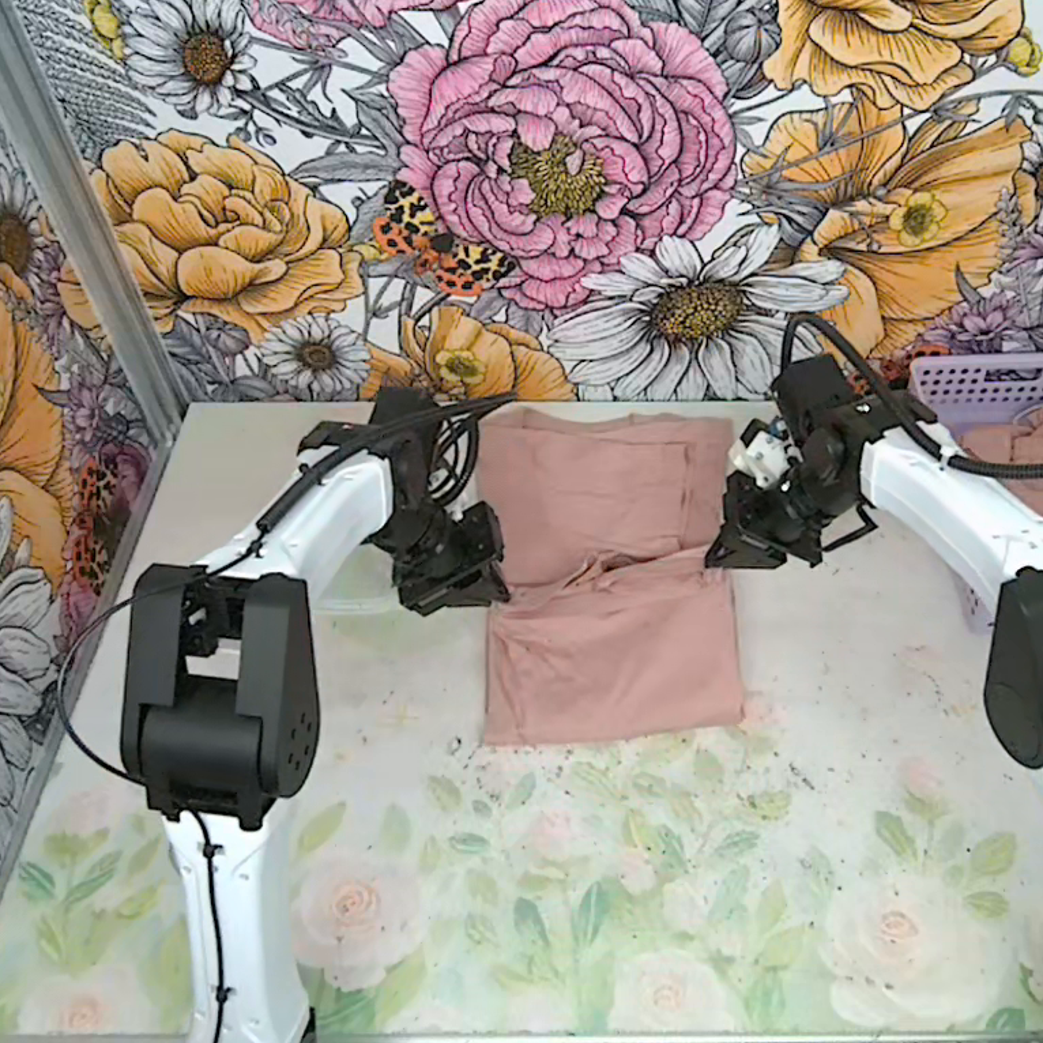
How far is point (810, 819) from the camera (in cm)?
91.8
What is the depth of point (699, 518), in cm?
112.1
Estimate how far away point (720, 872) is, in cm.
88.9
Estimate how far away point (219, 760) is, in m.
0.56
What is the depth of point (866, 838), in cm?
91.4
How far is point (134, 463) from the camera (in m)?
1.20
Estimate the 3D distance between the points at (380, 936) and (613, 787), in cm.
23.1
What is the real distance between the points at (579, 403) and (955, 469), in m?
0.64
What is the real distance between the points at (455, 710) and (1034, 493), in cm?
64.5
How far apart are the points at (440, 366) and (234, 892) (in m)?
0.74
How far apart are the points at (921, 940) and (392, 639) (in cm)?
56.0
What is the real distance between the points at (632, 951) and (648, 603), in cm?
30.6
